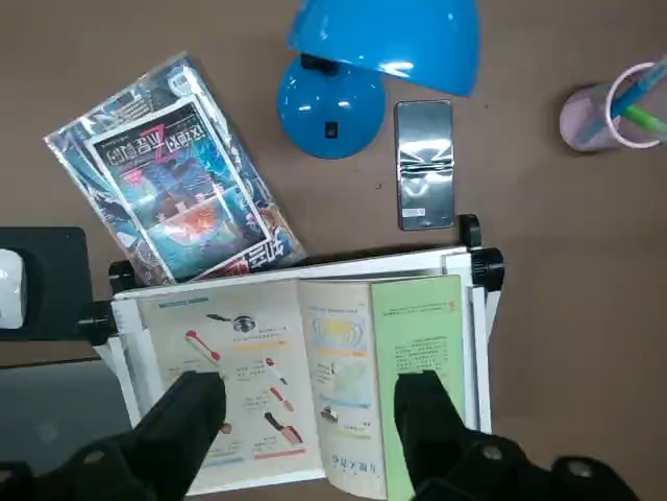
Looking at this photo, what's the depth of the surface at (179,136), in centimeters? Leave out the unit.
50.8
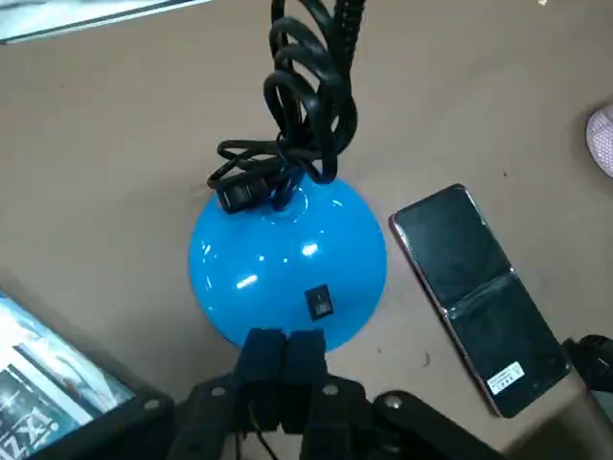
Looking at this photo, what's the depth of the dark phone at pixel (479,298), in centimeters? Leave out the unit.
28.1
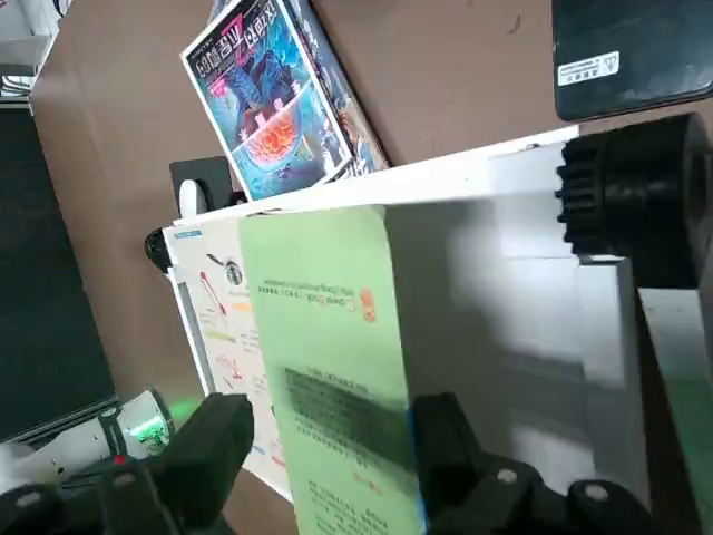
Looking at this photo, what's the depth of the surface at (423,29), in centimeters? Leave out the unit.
30.3
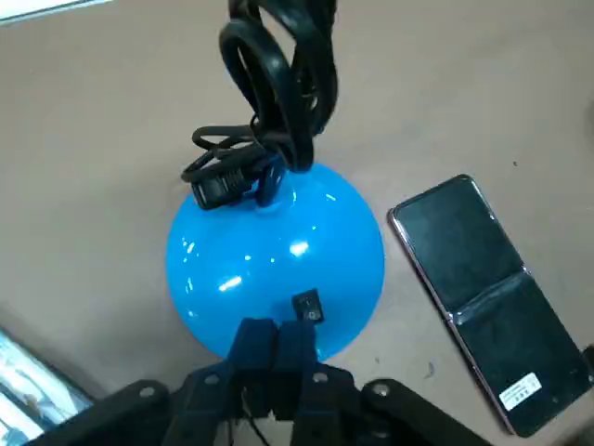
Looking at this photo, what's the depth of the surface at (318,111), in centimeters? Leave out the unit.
8.9
